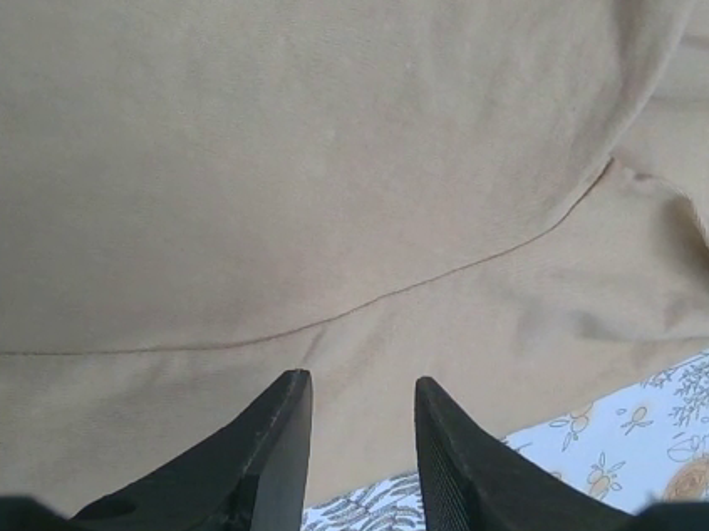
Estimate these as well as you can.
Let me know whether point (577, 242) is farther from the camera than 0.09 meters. yes
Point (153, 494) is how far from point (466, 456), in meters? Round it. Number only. 0.04
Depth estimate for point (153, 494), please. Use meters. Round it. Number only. 0.08
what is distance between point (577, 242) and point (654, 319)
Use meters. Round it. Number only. 0.05
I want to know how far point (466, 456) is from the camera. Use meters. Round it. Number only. 0.09
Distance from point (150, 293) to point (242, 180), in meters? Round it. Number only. 0.04
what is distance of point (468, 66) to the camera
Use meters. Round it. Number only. 0.17
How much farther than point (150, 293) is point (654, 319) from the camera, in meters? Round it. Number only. 0.08
